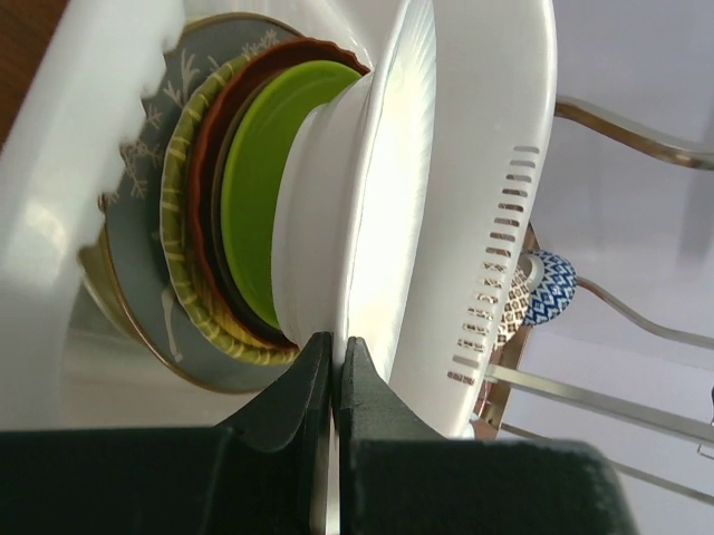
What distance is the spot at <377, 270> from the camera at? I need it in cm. The depth is 23.1 cm.
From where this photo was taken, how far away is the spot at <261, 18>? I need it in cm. About 22.3 cm.
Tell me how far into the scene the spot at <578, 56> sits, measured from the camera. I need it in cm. It's about 39.8 cm away.
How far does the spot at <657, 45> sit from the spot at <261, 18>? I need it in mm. My estimate is 336 mm.
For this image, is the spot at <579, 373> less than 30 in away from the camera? No
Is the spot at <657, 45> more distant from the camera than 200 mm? Yes
